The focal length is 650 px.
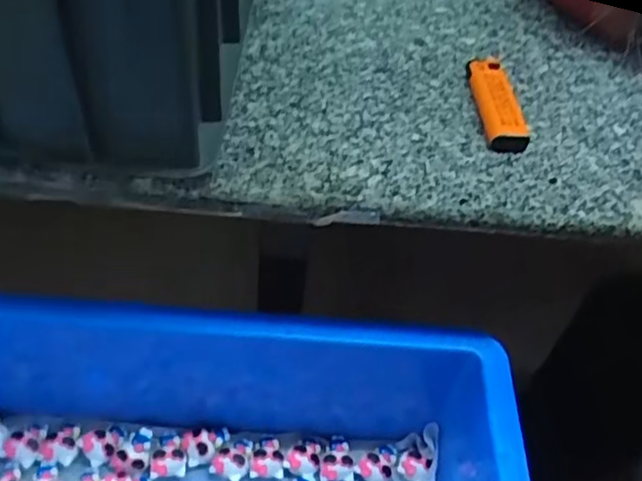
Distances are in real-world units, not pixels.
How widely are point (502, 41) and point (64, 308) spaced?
13.85 inches

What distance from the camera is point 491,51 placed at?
1.502 feet

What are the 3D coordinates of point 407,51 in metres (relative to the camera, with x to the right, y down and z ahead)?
(0.060, -0.130, 0.447)

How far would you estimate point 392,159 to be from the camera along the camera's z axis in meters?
0.37

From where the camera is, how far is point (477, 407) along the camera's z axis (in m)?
0.44

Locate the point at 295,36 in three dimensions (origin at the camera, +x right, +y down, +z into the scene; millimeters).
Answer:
(-18, -140, 445)

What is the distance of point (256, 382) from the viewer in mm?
519

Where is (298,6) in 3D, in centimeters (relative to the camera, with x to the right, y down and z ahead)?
(-1.7, -17.0, 46.9)

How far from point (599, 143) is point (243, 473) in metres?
0.34

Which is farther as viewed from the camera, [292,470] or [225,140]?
[292,470]

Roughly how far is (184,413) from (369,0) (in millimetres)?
346

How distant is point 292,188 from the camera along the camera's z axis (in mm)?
353

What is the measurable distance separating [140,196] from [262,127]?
8.3 cm

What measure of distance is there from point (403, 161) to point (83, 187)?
0.18m

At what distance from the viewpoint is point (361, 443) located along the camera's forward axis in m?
0.51

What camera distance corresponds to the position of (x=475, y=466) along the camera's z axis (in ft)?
1.59

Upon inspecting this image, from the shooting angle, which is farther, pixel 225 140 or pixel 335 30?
pixel 335 30

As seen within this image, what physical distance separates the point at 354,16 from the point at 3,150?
0.853ft

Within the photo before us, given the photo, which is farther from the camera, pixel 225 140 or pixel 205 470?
pixel 205 470

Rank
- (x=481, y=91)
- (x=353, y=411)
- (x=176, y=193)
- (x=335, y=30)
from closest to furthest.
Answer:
(x=176, y=193)
(x=481, y=91)
(x=335, y=30)
(x=353, y=411)

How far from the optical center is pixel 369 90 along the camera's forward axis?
1.359 feet

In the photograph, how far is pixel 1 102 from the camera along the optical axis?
12.81 inches

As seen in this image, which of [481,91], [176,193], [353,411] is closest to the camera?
[176,193]
